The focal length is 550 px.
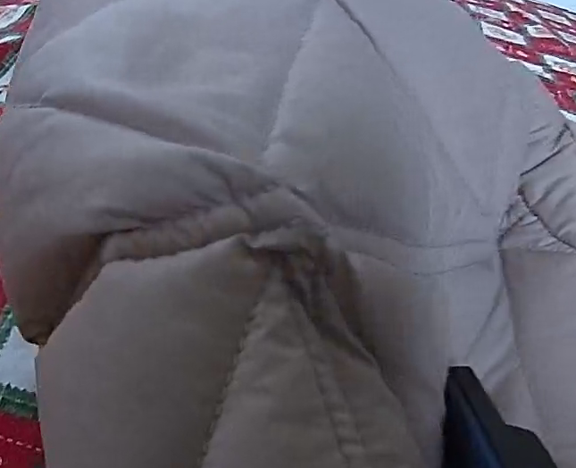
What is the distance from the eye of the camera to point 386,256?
0.108 meters

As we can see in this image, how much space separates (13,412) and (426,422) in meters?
0.163

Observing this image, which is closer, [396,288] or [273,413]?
[273,413]

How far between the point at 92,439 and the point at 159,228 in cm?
3.6

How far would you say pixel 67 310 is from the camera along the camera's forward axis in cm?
9.3

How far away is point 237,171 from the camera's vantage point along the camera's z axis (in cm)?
9.0

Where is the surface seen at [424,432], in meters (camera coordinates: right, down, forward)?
(0.025, 0.037, 0.096)

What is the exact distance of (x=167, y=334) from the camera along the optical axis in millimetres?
81

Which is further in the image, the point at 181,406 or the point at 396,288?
the point at 396,288

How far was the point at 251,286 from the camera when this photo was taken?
0.278 ft

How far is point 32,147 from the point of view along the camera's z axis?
0.317ft

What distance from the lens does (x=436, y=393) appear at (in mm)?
101

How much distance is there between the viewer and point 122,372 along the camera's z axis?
3.12 inches

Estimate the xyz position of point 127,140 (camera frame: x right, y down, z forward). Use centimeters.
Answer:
(-2.8, -1.6, 9.2)

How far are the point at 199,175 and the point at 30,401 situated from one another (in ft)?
0.508

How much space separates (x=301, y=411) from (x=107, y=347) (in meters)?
0.031

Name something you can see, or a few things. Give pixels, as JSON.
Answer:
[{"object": "beige quilted padded coat", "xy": [266, 173]}]
